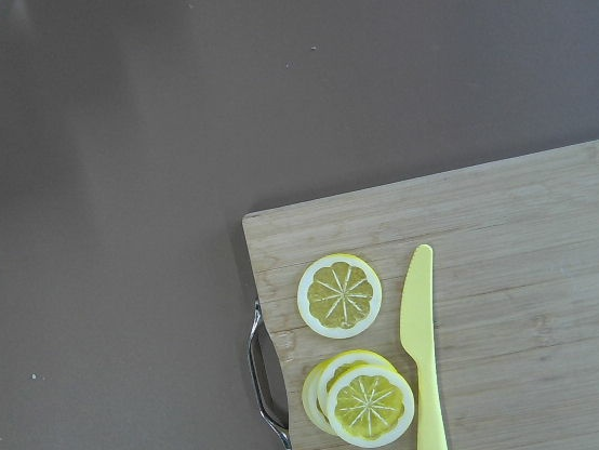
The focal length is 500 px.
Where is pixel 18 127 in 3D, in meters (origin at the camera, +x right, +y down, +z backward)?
(-0.205, -0.072, -0.361)

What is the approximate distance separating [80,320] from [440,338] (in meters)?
0.262

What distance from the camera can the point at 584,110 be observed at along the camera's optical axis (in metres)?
0.351

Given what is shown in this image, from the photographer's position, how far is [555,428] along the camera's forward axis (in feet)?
1.167

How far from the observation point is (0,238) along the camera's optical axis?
36.9cm

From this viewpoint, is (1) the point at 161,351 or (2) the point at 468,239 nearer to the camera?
(2) the point at 468,239

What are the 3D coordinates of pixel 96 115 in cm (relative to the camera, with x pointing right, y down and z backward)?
(-14.7, -8.0, -36.0)

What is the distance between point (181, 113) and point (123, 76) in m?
0.049

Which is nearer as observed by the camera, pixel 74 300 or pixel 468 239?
pixel 468 239

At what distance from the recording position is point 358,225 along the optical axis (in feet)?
1.138

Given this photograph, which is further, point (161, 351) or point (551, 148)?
point (161, 351)

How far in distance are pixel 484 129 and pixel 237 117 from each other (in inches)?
6.85

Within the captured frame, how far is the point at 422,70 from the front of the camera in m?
0.352

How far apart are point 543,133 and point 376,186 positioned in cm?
12.3

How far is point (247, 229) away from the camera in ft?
1.147

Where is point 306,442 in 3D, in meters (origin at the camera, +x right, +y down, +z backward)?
(0.005, 0.155, -0.361)

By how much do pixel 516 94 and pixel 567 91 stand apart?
0.035 metres

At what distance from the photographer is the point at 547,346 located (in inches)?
13.81

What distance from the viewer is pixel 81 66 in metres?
0.357

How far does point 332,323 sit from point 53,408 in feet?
0.733

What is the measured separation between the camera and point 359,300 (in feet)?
1.139
